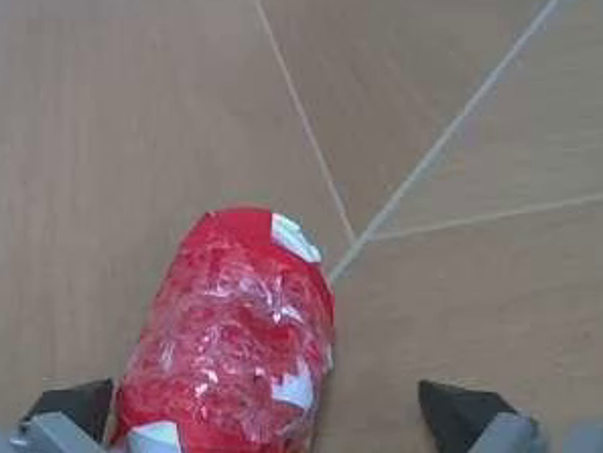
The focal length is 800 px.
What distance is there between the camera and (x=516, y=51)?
366 mm

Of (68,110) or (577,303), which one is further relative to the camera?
(68,110)

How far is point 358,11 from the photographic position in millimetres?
396

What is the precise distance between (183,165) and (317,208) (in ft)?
0.192

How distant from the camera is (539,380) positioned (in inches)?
9.30

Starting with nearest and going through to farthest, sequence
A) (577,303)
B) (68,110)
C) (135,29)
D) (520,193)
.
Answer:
(577,303), (520,193), (68,110), (135,29)

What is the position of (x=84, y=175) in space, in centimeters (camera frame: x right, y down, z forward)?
(-8.7, -2.0, 30.9)

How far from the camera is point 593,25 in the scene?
1.245 ft

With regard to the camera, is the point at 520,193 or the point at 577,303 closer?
the point at 577,303

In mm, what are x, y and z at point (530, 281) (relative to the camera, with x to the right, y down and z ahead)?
(73, 18, 265)

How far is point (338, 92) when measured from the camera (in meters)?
0.346

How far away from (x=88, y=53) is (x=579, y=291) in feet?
0.807

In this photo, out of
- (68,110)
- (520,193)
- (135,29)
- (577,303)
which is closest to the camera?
(577,303)

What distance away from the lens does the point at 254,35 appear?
0.383 meters

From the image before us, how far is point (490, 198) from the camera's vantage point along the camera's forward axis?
295mm

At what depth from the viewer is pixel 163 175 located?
1.010 ft

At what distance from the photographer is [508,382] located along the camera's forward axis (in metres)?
0.236

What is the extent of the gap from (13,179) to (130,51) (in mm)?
100

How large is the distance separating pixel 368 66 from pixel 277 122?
5.7 centimetres

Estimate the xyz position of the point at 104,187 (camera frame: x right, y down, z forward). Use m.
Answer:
(-0.077, -0.015, 0.304)

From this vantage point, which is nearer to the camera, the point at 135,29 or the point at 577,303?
the point at 577,303

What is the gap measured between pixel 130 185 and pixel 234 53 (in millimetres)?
100
